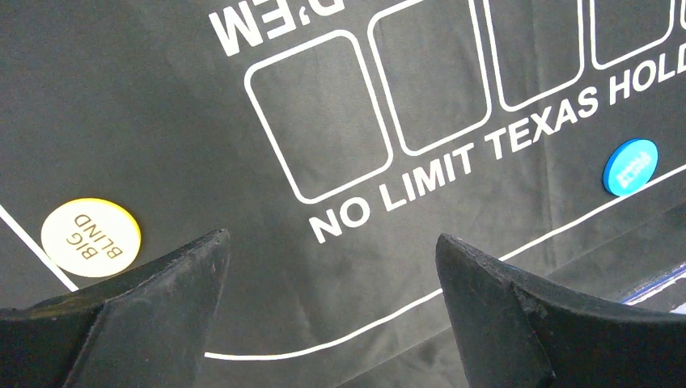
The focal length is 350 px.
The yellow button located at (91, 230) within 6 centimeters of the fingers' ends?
nope
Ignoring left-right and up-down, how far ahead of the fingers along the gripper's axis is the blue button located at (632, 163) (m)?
0.128 meters
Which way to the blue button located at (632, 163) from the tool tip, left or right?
right
